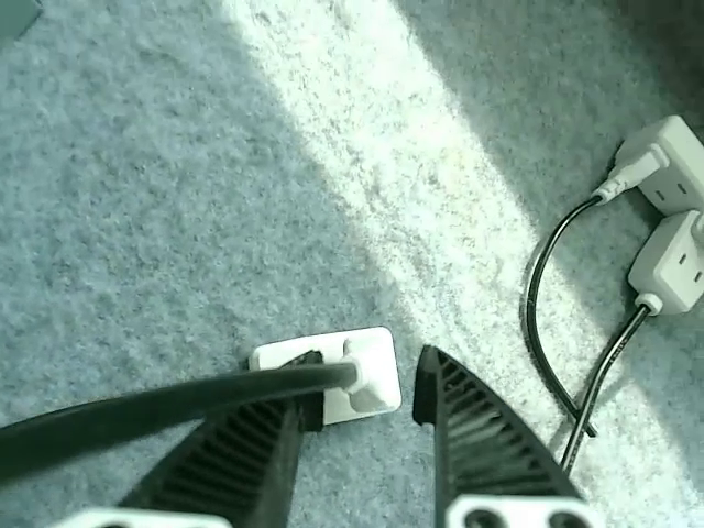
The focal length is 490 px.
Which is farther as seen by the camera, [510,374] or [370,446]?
[510,374]

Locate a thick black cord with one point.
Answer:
[143,408]

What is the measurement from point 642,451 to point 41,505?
0.814 ft

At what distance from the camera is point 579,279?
240 millimetres

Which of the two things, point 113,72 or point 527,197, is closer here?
point 113,72

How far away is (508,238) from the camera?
0.228 m

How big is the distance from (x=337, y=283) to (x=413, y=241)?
3.9cm

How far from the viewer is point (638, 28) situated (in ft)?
0.940

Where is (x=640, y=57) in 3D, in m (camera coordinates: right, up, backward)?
(0.157, 0.118, -0.283)

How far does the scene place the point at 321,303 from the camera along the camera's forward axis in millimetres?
191

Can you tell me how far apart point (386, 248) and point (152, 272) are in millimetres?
89

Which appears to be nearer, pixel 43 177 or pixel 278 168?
pixel 43 177

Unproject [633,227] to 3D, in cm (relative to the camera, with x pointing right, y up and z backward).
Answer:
(13.9, 2.0, -25.9)

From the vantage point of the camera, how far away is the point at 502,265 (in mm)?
224

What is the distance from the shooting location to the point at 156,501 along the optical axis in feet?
0.253

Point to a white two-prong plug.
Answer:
(369, 380)

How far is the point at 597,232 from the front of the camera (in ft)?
0.819

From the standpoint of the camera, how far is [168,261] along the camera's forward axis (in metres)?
0.174

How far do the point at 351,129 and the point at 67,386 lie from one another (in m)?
0.139
